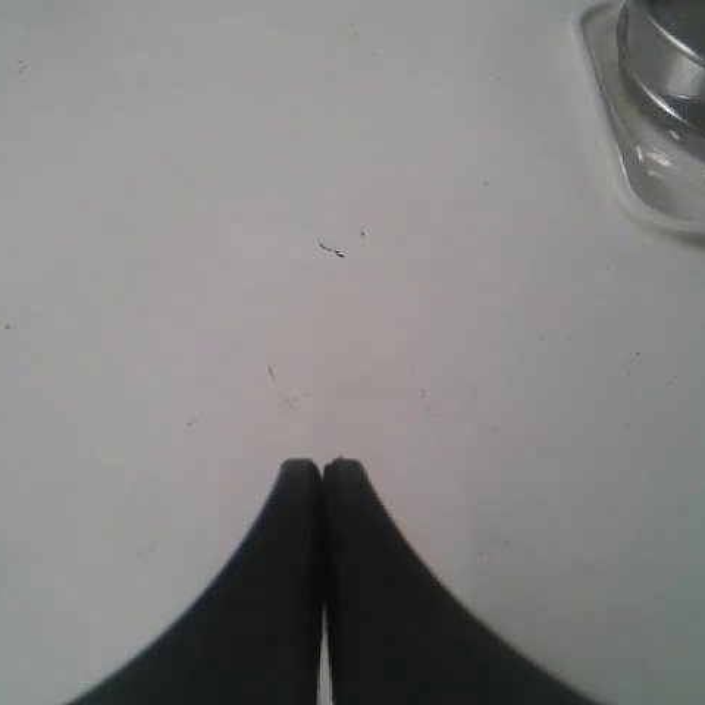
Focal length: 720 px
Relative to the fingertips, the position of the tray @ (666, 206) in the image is higher.
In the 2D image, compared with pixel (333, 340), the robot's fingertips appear lower.
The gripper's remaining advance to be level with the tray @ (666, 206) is 20.8 centimetres.
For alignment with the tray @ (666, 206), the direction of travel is right.
